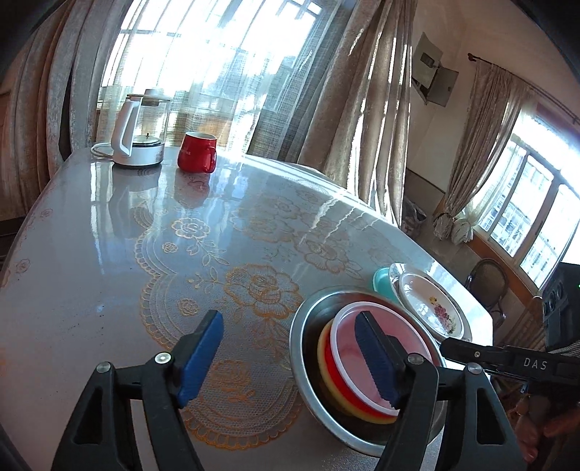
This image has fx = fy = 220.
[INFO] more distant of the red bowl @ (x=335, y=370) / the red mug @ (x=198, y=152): The red mug
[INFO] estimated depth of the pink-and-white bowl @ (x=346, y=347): 18.2 cm
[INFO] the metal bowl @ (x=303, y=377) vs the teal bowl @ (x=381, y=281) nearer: The metal bowl
